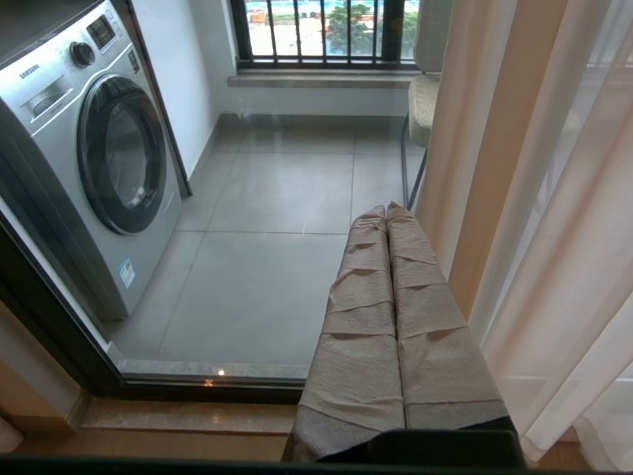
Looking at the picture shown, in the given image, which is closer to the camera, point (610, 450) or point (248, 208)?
point (610, 450)

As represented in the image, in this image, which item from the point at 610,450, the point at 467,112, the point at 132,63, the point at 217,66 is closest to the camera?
the point at 467,112

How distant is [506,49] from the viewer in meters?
0.34

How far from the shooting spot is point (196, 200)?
5.884 feet

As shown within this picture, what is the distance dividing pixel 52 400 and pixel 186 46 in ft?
4.42

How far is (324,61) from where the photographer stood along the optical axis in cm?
200.0

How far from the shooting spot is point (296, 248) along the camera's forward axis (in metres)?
1.61

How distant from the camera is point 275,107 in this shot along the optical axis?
6.819 ft

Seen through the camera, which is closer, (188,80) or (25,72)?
(25,72)

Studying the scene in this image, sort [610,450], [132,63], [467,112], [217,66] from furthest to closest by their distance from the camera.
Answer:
[217,66]
[132,63]
[610,450]
[467,112]

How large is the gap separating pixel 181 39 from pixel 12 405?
53.22 inches

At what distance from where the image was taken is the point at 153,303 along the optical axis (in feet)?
4.82

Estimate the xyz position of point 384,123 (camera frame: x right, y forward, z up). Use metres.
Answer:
(0.338, 2.058, 0.557)

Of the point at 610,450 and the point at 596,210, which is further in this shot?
the point at 610,450

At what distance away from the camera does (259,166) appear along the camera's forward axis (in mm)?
1925

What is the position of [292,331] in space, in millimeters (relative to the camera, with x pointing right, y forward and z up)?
(-72, 1374, -301)

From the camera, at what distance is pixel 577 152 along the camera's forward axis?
44.4 centimetres

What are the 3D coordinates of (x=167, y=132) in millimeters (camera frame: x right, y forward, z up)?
(-520, 1556, 370)

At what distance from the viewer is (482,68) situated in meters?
0.36

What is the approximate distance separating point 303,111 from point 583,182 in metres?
1.74

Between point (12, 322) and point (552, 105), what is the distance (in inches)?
42.82

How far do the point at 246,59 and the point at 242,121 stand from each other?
0.28 metres

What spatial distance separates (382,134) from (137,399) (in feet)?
4.87
